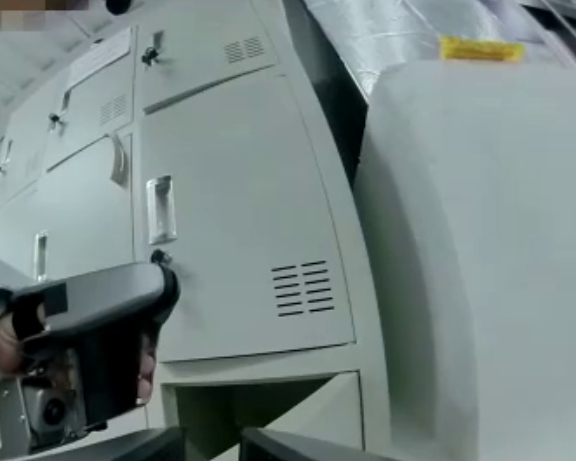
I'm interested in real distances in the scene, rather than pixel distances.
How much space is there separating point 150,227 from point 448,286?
15.22 inches

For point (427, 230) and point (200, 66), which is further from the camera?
point (200, 66)

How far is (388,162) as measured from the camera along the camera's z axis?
1.207 ft

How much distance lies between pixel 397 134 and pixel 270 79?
230 mm

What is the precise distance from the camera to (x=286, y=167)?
0.376 metres

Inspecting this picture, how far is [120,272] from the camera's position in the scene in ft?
0.370

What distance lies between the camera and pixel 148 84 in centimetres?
50.4

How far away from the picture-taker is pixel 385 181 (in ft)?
1.234

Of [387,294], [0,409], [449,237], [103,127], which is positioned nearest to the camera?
[0,409]

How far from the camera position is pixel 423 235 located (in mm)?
309

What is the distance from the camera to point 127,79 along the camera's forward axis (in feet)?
1.754

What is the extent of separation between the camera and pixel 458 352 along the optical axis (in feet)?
0.802

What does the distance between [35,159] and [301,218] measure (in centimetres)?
72.2

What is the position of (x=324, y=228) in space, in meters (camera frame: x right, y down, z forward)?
(0.045, -0.003, 0.338)

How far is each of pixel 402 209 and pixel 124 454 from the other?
364 millimetres

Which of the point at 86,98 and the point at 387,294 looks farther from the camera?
the point at 86,98

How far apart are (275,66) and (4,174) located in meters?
0.838

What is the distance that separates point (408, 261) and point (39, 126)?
967mm

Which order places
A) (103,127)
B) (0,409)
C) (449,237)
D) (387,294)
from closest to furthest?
1. (0,409)
2. (449,237)
3. (387,294)
4. (103,127)

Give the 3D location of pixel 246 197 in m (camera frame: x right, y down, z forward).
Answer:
(-0.055, -0.046, 0.365)

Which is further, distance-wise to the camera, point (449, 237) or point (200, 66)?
point (200, 66)

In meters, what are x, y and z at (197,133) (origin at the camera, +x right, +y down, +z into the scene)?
(-0.141, -0.167, 0.425)

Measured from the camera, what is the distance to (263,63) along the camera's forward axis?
1.537 feet
